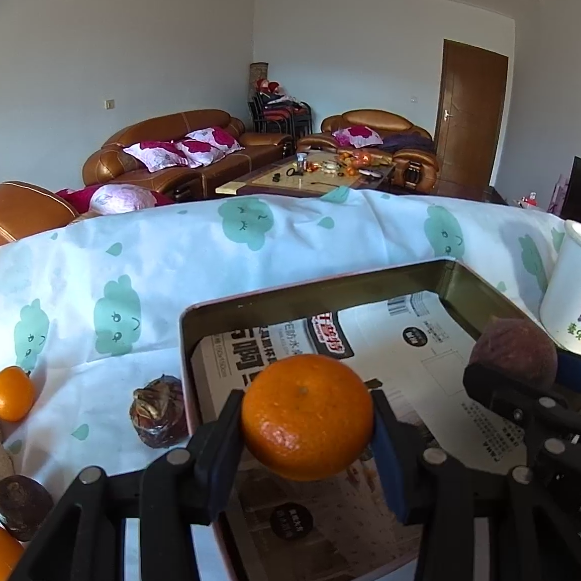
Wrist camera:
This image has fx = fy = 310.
Query: Verify: width of the orange tangerine located at (308,416) > 0.03 meters?
Result: yes
Query: Between the white cloth located at (114,278) and the wrinkled brown fruit located at (160,411), which is further from where the shot was taken?
Result: the white cloth
Query: Tell me the distance from the viewpoint to the orange tangerine located at (308,416). Roughly is fine.
Result: 0.09 meters
